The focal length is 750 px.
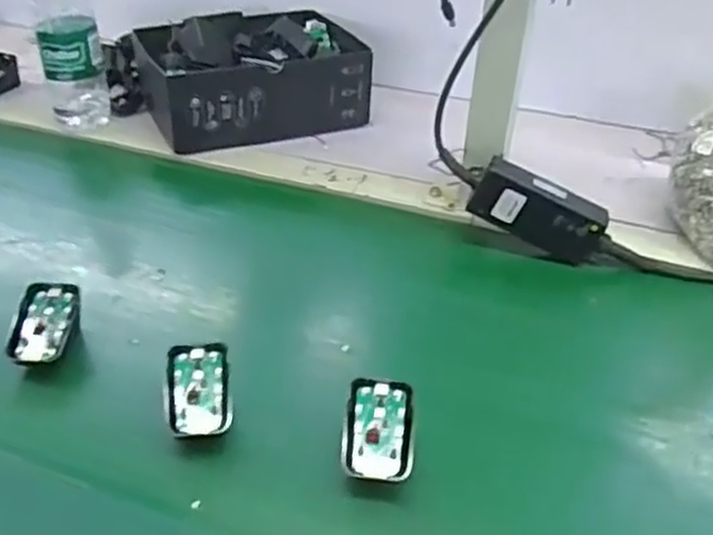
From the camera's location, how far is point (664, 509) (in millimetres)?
757

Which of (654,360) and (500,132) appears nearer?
(500,132)

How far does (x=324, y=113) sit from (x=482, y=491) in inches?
17.56

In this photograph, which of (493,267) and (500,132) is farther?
(493,267)

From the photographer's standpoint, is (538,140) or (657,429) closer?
(657,429)

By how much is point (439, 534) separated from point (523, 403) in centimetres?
15.9

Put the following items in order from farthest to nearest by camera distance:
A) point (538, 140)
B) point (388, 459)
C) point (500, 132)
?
point (538, 140) → point (500, 132) → point (388, 459)

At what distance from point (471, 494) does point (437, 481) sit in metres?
0.038

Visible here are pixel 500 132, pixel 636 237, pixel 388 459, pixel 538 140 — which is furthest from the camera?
pixel 538 140

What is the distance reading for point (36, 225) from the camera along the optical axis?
0.792 metres

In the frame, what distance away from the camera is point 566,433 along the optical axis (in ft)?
2.596

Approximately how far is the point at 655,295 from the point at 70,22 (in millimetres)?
683

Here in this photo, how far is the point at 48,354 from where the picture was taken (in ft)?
1.773

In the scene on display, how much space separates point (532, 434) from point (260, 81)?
1.553ft

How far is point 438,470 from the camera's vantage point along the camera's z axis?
2.550ft

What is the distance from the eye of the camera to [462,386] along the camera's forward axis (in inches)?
31.15

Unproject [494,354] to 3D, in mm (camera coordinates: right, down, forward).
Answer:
(142, 90, 793)

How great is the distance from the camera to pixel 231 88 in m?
0.808

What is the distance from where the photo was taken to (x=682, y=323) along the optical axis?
0.767m

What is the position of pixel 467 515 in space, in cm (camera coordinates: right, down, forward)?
(11.2, 25.2, 77.4)

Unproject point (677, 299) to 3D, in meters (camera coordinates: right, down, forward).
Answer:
(0.314, 0.031, 0.764)

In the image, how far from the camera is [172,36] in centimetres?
86.7

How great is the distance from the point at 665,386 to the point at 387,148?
1.247ft
